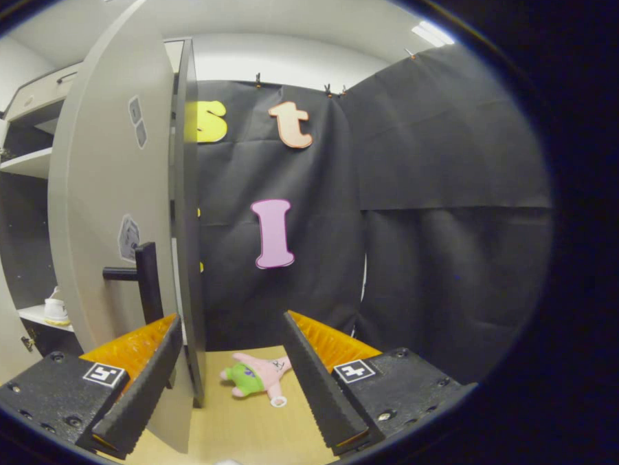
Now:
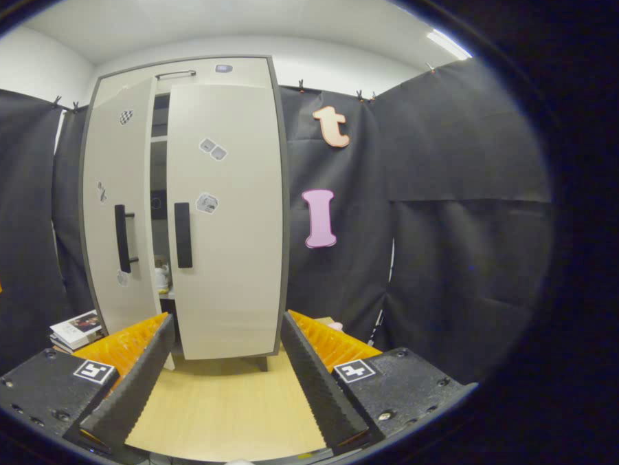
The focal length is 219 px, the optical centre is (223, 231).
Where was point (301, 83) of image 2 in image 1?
[258, 77]
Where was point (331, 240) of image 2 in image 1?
[288, 259]
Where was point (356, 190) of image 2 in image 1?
[320, 199]
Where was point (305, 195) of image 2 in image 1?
[255, 206]
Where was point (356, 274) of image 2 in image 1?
[320, 296]
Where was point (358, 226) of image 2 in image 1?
[323, 241]
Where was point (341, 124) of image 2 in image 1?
[302, 122]
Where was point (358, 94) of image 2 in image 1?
[326, 88]
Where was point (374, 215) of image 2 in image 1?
[342, 228]
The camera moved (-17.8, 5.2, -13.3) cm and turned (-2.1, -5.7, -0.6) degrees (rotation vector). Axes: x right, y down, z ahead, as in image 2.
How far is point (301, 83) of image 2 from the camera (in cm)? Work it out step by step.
Same point in image 1: (258, 77)
Lens distortion: too large to triangulate
Estimated depth ~ 93.3 cm
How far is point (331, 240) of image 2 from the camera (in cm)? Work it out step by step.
Same point in image 1: (288, 259)
Lens distortion: too large to triangulate
Estimated depth ~ 99.8 cm
